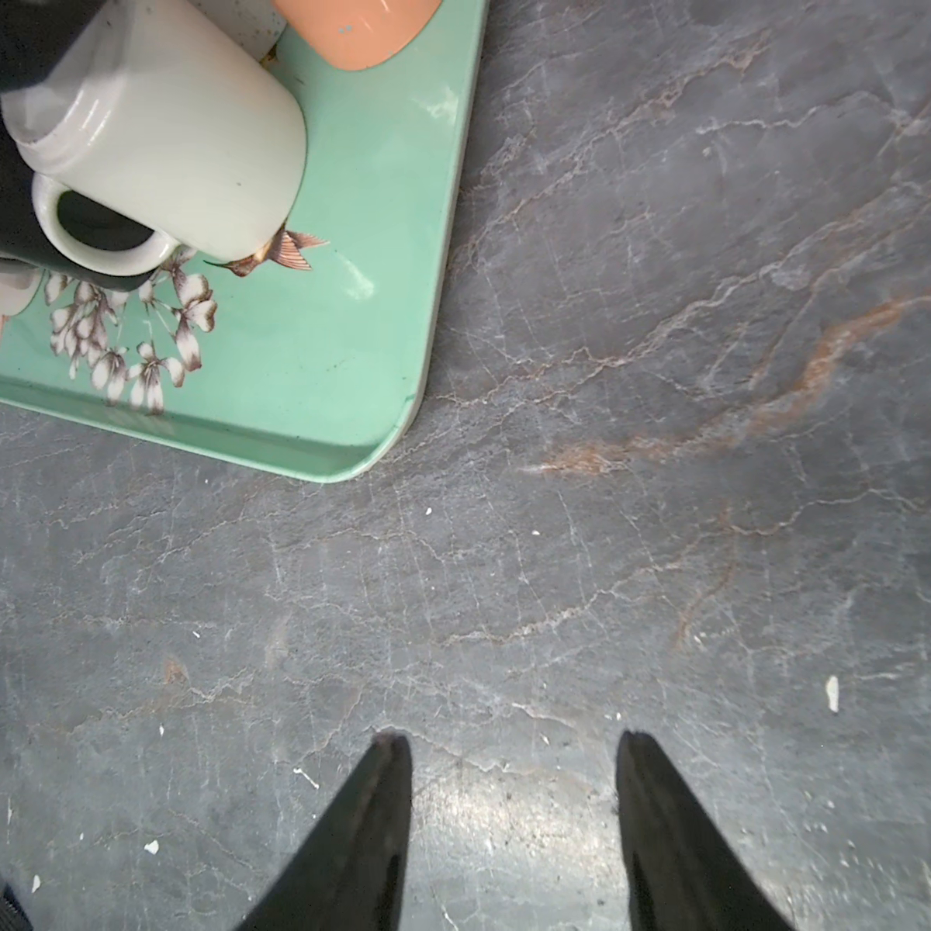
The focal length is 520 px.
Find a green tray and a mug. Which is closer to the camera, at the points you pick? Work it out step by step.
Green tray: pixel (299, 399), depth ≈ 23.7 cm
Mug: pixel (159, 124), depth ≈ 20.1 cm
Compare the depths: 20.1 < 23.7
Closer: mug
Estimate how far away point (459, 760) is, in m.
0.194
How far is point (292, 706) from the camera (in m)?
0.231
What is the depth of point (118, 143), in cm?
19.8
